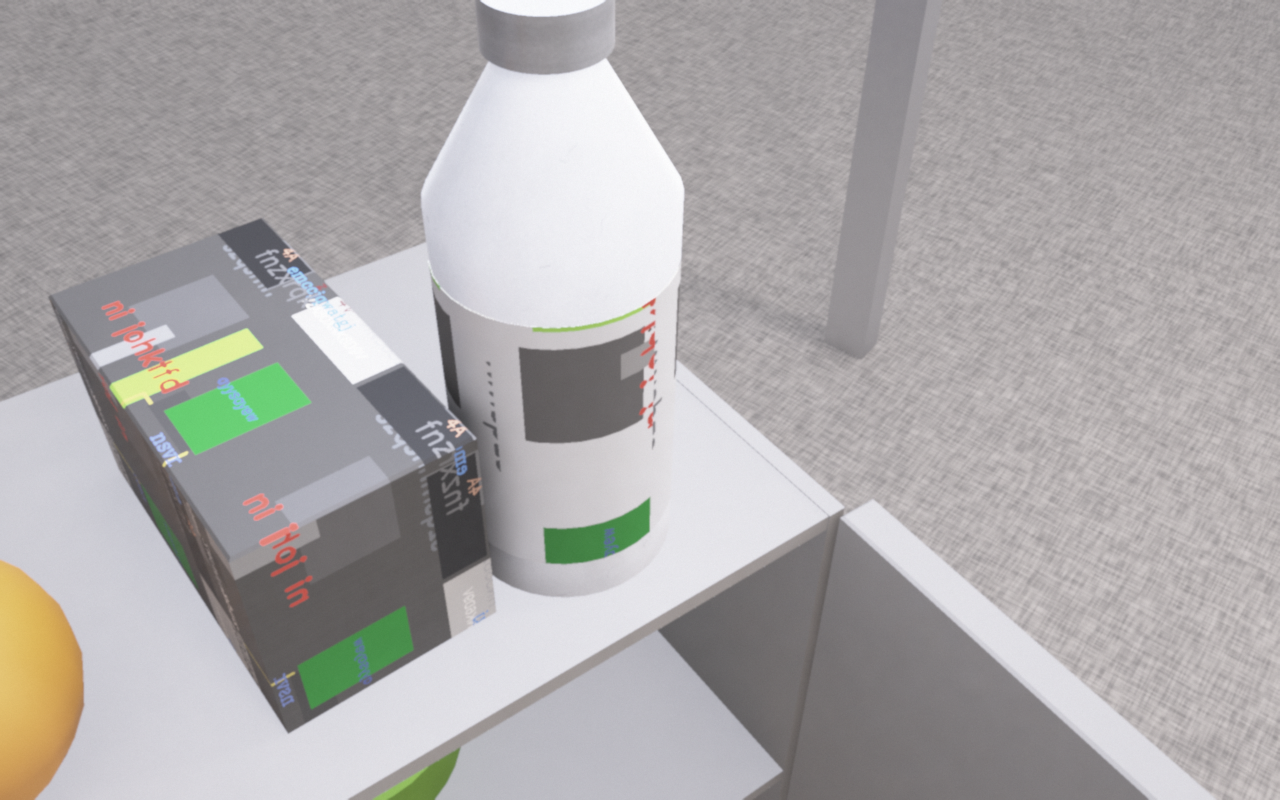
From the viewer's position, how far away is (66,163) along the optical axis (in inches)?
107.49

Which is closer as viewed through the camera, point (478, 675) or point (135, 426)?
point (135, 426)

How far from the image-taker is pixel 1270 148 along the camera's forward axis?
9.335ft

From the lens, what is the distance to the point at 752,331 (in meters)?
2.311

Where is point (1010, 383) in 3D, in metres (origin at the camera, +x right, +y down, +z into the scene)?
(0.690, -0.031, 2.207)

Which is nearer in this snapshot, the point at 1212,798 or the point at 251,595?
the point at 251,595

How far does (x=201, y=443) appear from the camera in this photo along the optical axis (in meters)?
0.287

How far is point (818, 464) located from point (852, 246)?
1.301ft

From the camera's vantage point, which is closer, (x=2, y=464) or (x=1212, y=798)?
(x=1212, y=798)

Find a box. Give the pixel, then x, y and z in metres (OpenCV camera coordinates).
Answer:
(285, 463), at (-0.085, 0.015, 0.283)

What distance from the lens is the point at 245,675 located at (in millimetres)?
322

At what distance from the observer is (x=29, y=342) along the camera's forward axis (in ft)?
7.415

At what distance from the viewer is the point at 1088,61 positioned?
3.166m

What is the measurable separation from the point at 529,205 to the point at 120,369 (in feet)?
0.409

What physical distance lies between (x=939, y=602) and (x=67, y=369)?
219.1cm

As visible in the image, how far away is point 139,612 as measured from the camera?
13.27 inches

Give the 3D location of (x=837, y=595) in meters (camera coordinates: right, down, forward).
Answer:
(0.065, 0.064, 0.388)

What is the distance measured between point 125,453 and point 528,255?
0.501 ft
